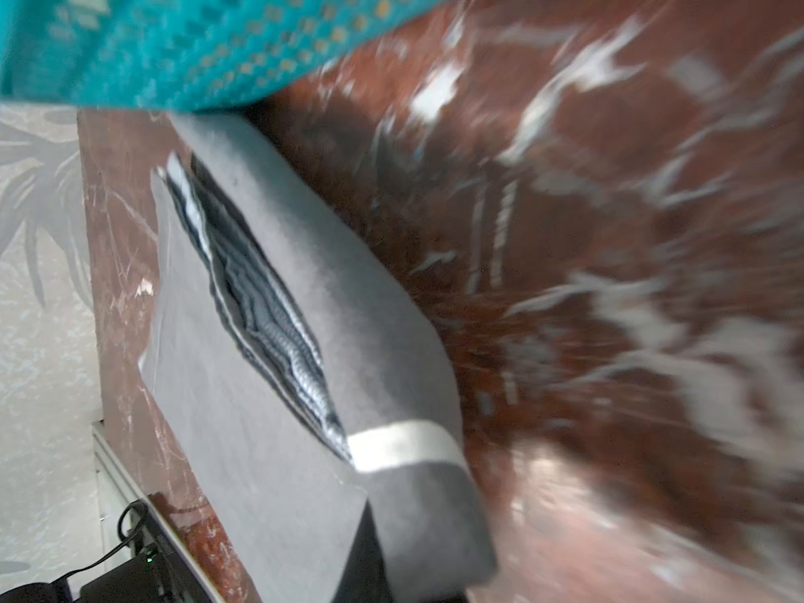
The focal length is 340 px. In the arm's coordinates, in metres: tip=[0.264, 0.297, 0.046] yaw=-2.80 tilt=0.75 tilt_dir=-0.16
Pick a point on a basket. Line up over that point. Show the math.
Basket: at (181, 55)
Where the gripper would land: (474, 435)
Offset right in the picture ≈ -0.091 m
Offset up in the picture ≈ 0.130 m
Picture right, in the arm's axes = (cos(yaw), sin(yaw)) = (cos(-2.80), sin(-2.80)) = (-0.942, -0.335)
Picture up, in the arm's axes = (-sin(yaw), cos(yaw)) = (0.335, -0.942)
Move = offset right × picture right + offset up × picture up = -0.091 × (-0.942, -0.335) + 0.130 × (0.335, -0.942) = (0.129, -0.092) m
New position = tip + move = (0.264, 0.297) + (0.129, -0.092) = (0.393, 0.205) m
Distance to move = √(0.129² + (-0.092)²) = 0.158 m
Lined up already (within 0.02 m)? 0.158 ≥ 0.02, so no
